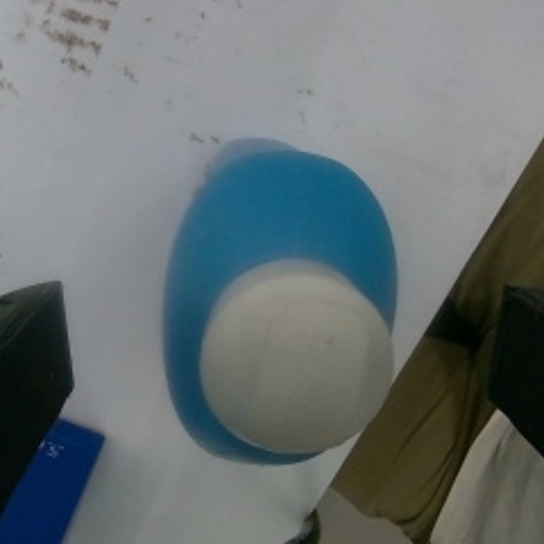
Question: How far off is the white cap at <298, 361> from the bottle at <282, 214>?
Answer: The Euclidean distance from the bottle at <282, 214> to the white cap at <298, 361> measures 3.2 cm.

Question: For my lab report, what is the width of the white cap at <298, 361>?
Answer: Edge to edge, the white cap at <298, 361> spans 3.1 cm.

